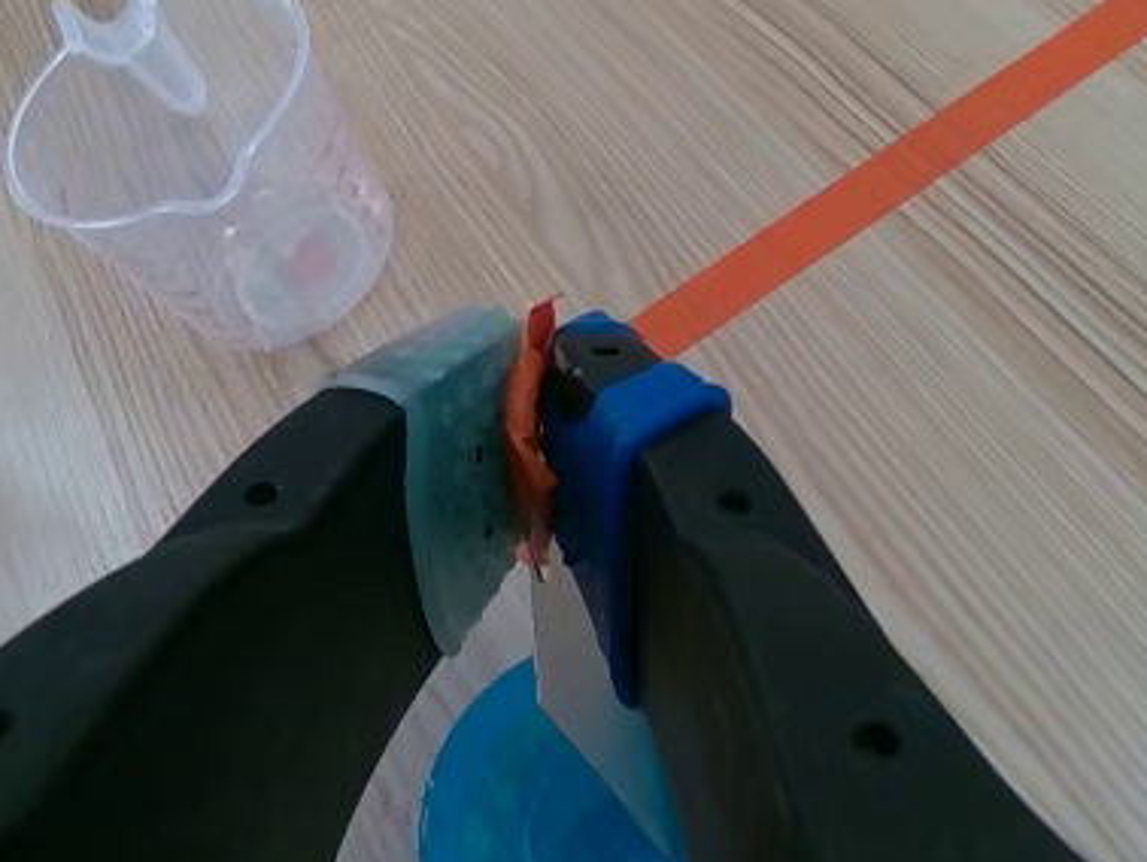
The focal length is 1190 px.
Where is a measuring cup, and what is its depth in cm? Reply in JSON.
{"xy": [180, 135], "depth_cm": 37.9}
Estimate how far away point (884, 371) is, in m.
0.329
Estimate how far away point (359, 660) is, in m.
0.096
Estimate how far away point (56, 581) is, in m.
0.360
